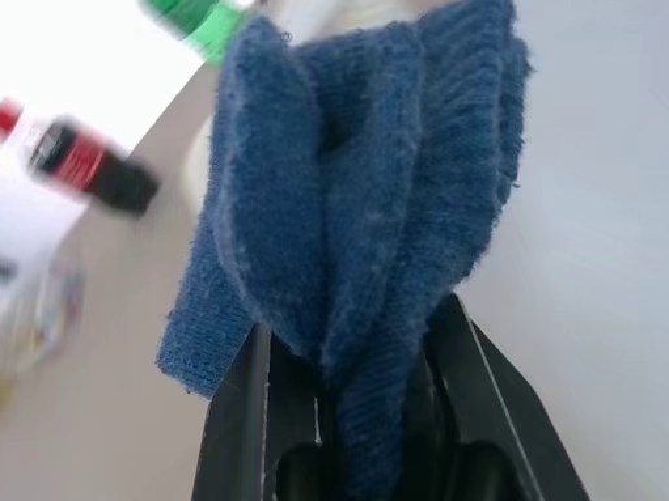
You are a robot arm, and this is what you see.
Operator: Give me the range from the camera to the royal blue sock seen at (367, 216). (Unit: centimeters)
Robot: 6.3 cm.
Operator: How far does the spot at pixel (250, 84) lie from the point of view of this shot? (Unit: centimeters)
Robot: 6.8 cm.
Operator: How distant is the spot at pixel (474, 85) from the royal blue sock seen at (367, 216)? (Unit: centimeters)
Robot: 2.5 cm.
Operator: Depth estimate for the spot at pixel (462, 338), please. (Unit: centimeters)
Robot: 6.7 cm.
